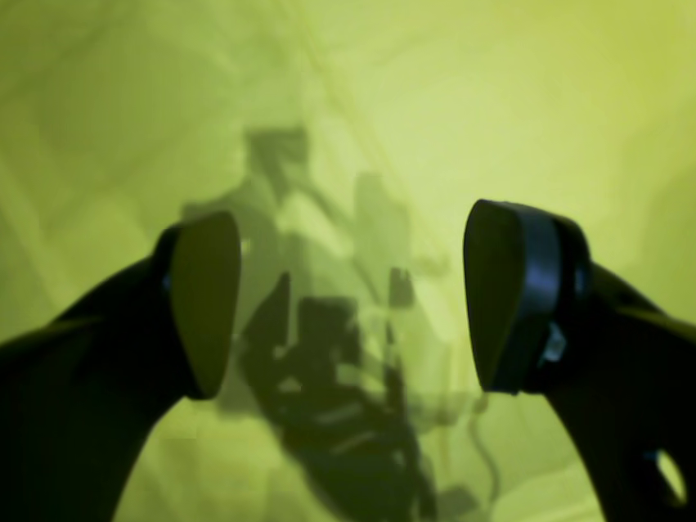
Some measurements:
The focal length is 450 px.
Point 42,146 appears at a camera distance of 12.9 inches.
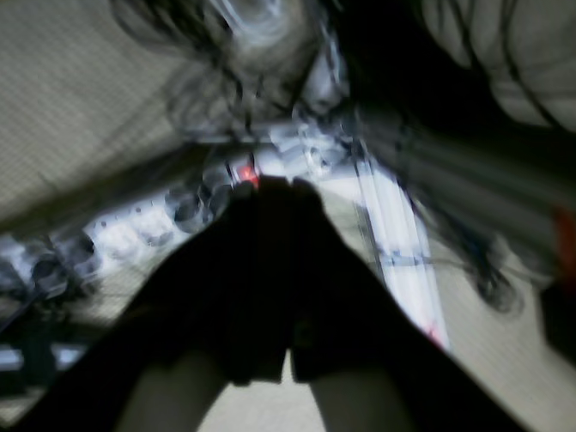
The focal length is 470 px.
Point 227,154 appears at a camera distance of 12.3 inches.
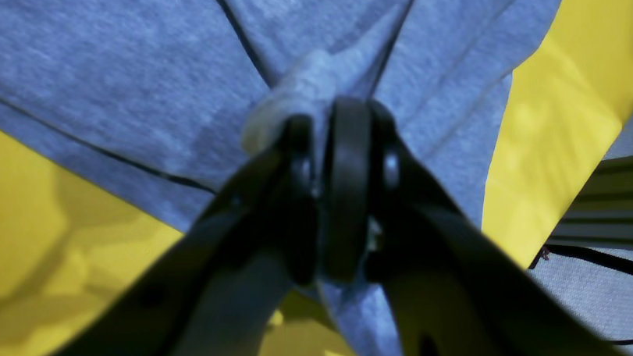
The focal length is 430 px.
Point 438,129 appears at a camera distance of 8.7 inches.
